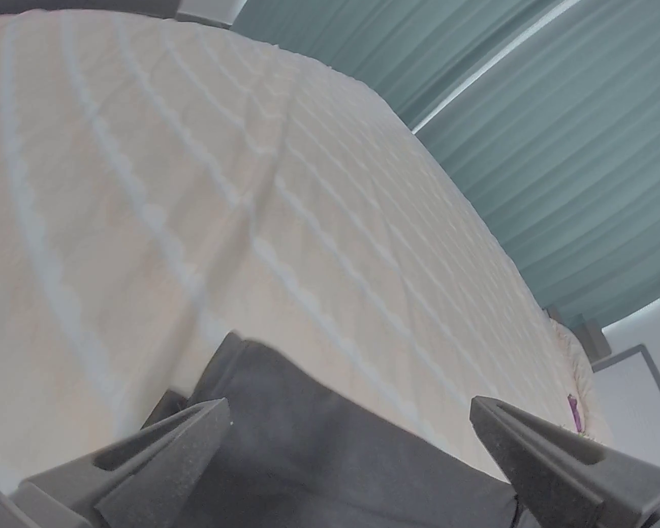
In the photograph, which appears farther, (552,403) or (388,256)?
(552,403)

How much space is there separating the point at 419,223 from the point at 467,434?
366mm

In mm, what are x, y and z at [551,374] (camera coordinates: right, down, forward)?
(723, 359, 649)

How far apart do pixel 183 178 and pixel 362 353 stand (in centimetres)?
21.5

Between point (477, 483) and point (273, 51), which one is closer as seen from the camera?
point (477, 483)

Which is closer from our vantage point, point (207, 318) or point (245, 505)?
point (245, 505)

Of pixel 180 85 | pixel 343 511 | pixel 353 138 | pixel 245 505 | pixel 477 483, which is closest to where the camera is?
pixel 245 505

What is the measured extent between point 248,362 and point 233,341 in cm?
1.7

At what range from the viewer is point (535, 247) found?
1290 millimetres

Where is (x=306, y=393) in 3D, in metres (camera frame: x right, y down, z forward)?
(-0.017, 0.086, 0.165)

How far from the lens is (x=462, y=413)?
26.7cm

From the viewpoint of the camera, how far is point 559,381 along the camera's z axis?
670 mm

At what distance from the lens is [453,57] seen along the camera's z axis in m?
1.070

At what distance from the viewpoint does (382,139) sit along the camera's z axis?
0.658 m

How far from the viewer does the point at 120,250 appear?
14.3 cm

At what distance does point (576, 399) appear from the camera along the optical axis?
703 mm

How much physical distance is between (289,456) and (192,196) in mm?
200

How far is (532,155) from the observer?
1.104 metres

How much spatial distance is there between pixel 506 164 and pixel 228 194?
149.0 cm

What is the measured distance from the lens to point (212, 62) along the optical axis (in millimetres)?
332

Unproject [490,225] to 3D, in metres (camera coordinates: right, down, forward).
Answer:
(0.929, -0.231, 1.372)

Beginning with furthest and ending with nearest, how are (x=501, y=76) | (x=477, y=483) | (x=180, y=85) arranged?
1. (x=501, y=76)
2. (x=180, y=85)
3. (x=477, y=483)
